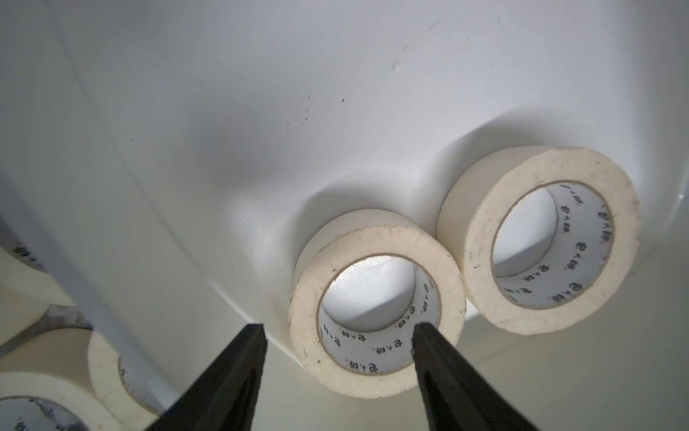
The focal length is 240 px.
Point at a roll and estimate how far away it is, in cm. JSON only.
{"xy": [357, 362], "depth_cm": 16.6}
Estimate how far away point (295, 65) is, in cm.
15.3
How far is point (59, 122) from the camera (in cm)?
9.4
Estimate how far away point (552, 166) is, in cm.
13.9
